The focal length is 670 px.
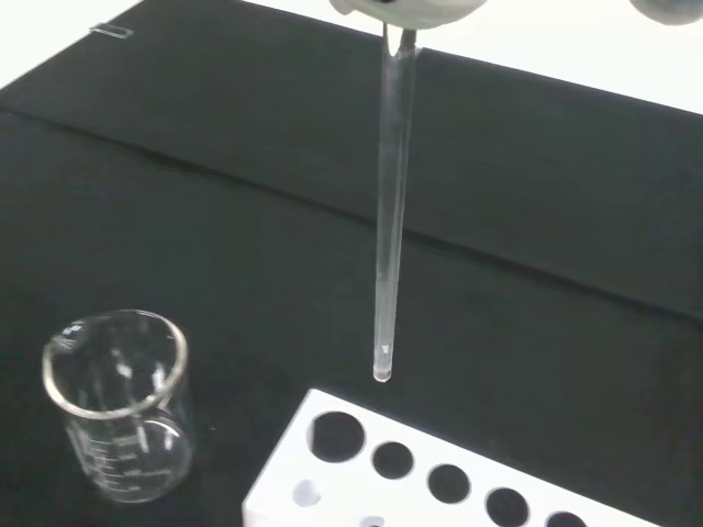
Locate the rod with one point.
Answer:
[390,221]

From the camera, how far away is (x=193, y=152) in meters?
0.650

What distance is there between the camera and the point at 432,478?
32.6 cm

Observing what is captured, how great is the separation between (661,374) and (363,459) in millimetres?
279

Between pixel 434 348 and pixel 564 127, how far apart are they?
354 mm

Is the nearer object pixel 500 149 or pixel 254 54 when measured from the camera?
pixel 500 149

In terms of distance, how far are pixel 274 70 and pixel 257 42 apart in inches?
2.83

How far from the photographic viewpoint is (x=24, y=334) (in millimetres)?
482

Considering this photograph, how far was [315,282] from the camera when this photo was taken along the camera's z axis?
0.538 meters

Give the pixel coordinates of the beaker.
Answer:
(115, 401)

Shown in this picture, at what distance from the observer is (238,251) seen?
0.557 m

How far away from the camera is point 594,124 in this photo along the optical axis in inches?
29.08

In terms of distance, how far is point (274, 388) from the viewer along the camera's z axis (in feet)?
1.523

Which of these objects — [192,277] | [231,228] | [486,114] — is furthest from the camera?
[486,114]

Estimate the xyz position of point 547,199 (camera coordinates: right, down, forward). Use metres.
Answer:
(0.182, -0.062, 0.637)

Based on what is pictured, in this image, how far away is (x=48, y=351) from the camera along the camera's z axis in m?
0.357

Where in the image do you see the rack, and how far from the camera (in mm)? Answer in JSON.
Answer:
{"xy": [461, 490], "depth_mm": 324}

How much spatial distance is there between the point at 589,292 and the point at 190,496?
1.129 feet

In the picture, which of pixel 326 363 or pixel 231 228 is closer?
pixel 326 363

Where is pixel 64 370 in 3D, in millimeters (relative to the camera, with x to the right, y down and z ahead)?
(-157, 57, 366)
